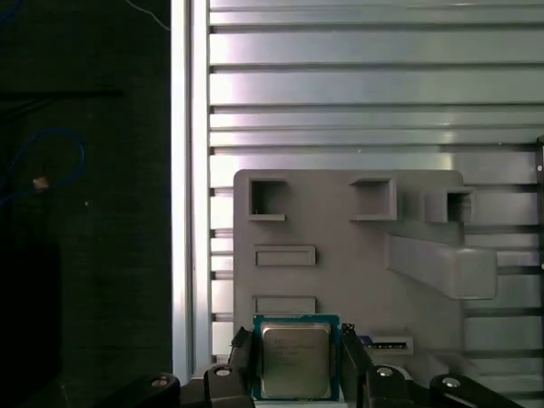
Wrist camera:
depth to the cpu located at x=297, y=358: 14.5 cm
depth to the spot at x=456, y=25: 34.9 cm
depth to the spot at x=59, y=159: 121.2 cm
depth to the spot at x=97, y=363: 118.4 cm
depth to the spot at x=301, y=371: 14.5 cm
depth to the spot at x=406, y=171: 33.9 cm
